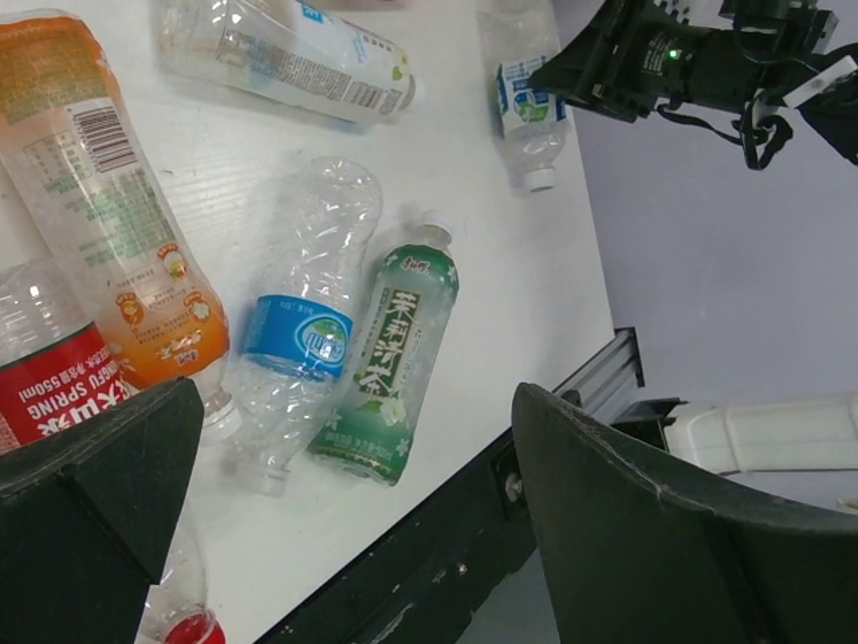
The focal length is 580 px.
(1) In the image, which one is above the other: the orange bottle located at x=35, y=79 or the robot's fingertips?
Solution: In the image, the orange bottle located at x=35, y=79 is above the robot's fingertips.
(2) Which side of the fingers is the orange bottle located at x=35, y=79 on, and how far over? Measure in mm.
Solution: It comes to 143 mm left.
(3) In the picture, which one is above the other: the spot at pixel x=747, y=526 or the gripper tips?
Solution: In the picture, the gripper tips are above the spot at pixel x=747, y=526.
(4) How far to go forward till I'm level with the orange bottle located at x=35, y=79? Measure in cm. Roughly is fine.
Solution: It's 16 cm.
